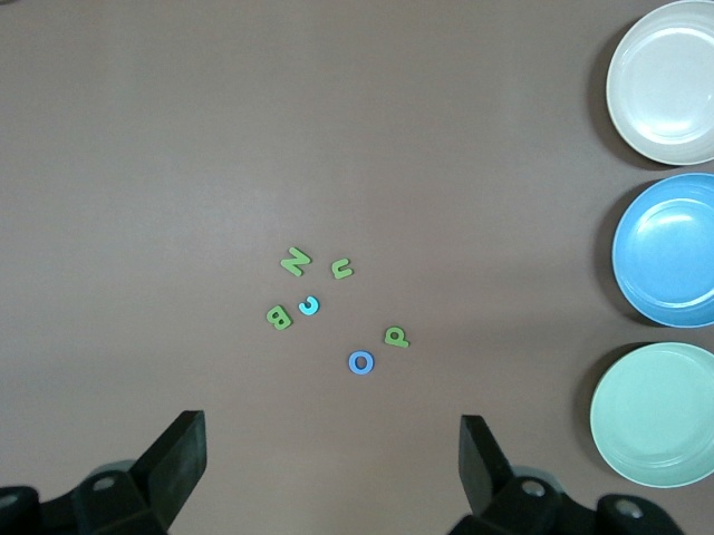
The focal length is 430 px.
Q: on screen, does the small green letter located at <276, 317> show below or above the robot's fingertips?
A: Above
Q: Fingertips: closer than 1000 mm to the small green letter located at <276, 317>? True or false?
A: True
